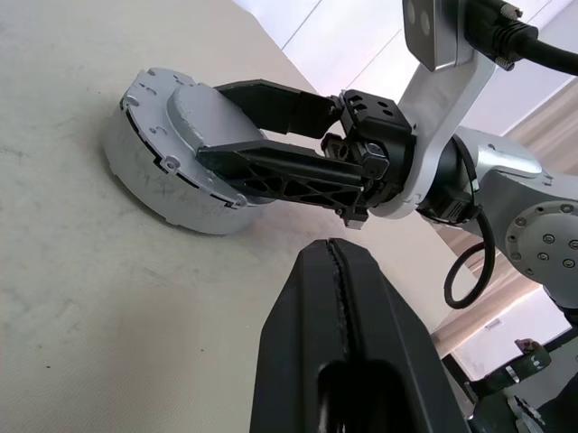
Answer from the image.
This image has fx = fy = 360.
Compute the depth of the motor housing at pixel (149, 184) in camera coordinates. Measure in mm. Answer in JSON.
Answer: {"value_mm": 158}
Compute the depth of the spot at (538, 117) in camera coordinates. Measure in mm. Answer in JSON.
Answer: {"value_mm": 1196}
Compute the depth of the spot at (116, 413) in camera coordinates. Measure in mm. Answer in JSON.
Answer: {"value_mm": 104}
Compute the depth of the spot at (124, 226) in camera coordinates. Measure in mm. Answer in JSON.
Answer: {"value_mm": 152}
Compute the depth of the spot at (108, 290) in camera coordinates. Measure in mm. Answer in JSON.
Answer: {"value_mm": 129}
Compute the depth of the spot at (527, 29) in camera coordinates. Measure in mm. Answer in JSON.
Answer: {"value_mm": 119}
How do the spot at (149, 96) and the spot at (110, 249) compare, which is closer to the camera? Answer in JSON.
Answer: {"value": "spot at (110, 249)"}
